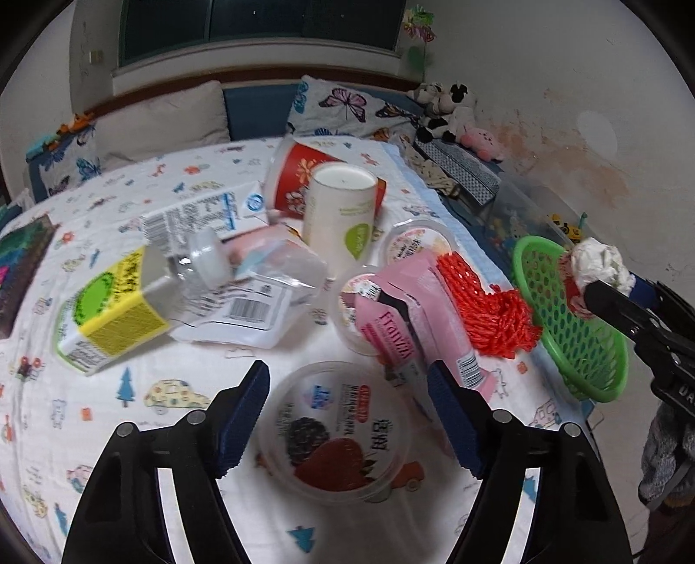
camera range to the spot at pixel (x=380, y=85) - 119.7 centimetres
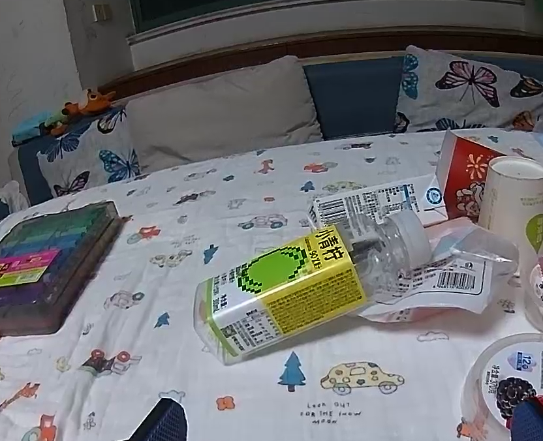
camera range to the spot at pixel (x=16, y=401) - 27.3 centimetres
